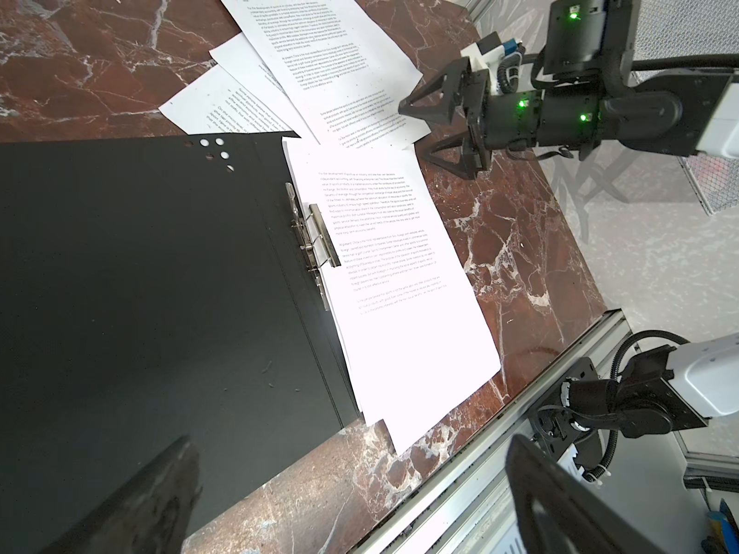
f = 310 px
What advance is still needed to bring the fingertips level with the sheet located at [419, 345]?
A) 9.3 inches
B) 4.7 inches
A
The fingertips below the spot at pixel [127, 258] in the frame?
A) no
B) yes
B
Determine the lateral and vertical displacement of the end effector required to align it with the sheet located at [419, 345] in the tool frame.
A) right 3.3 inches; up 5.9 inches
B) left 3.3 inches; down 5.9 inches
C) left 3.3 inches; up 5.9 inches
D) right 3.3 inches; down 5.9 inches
D
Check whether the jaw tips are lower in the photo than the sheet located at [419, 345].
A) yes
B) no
A
